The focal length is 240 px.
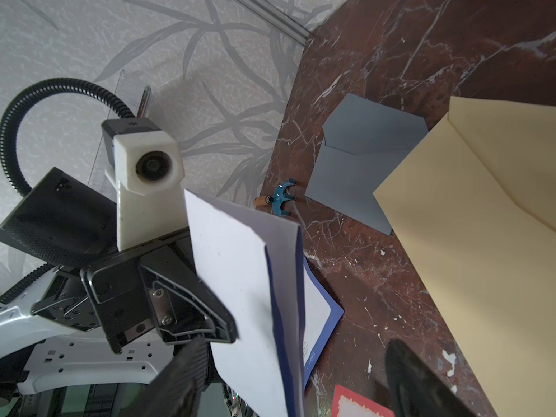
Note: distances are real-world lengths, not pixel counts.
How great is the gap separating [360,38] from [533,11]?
0.274 meters

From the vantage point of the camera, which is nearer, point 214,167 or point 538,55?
point 538,55

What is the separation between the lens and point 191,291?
0.146m

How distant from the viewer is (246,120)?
2.427 feet

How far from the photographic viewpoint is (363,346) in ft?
0.848

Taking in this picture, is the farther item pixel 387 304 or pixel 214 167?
pixel 214 167

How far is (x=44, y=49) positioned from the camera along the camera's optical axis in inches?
22.69

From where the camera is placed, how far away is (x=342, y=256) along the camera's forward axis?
326 millimetres

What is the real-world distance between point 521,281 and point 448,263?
4.9cm

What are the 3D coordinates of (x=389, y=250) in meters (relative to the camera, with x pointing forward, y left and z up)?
(0.258, -0.124, -0.043)

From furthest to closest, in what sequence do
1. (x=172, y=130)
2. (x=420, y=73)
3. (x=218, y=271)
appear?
(x=172, y=130) → (x=420, y=73) → (x=218, y=271)

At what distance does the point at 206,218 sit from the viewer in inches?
4.61

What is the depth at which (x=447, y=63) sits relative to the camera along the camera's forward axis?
0.816ft

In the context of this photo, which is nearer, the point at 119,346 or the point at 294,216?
the point at 119,346

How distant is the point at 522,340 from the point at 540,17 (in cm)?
23.2

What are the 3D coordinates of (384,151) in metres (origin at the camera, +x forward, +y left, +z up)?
(0.300, -0.136, 0.067)

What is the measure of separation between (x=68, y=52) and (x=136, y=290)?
0.682 meters

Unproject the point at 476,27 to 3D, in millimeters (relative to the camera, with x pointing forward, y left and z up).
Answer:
(229, -198, 168)

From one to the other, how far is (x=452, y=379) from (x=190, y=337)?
0.650 feet

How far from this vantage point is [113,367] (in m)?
0.396

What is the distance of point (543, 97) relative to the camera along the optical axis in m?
0.167

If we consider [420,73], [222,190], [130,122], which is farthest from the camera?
[222,190]

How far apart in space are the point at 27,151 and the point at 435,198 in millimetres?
819
